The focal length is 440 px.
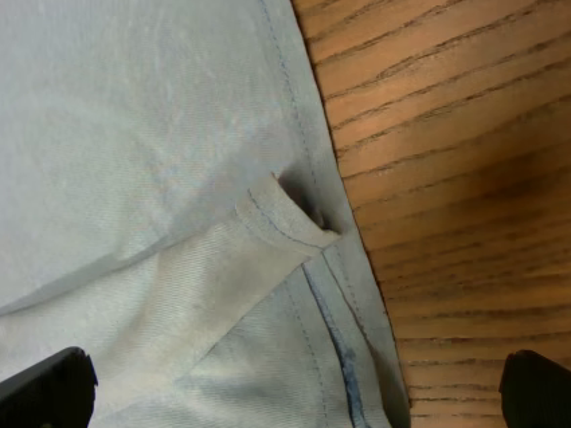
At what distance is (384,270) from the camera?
5.99 inches

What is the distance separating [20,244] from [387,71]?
0.182m

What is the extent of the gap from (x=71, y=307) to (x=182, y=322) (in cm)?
5.9

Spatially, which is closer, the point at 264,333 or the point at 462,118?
the point at 462,118

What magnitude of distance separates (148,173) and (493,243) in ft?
0.429

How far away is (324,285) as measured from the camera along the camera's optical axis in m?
0.160

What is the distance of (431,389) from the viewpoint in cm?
15.4

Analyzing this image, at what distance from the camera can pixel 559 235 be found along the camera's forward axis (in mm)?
132

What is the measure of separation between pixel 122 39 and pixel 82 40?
0.064 ft

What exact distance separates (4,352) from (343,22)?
226 millimetres

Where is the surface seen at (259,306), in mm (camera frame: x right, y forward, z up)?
(-10, 171, -36)

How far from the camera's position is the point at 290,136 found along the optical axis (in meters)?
0.154

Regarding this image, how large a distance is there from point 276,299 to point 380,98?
83mm

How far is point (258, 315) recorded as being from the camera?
172 millimetres

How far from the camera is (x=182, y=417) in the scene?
194 mm

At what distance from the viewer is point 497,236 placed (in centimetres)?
13.8

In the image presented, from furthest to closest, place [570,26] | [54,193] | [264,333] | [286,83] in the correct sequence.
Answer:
1. [54,193]
2. [264,333]
3. [286,83]
4. [570,26]

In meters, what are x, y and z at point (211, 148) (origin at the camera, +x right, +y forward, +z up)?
(-0.028, 0.165, 0.025)

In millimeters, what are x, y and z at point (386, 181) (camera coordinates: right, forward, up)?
(34, 146, 11)

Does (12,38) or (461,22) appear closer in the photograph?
(461,22)

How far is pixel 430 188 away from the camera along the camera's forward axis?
14.2 cm

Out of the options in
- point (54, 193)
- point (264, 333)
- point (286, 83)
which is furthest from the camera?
point (54, 193)

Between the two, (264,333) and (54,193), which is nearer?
(264,333)
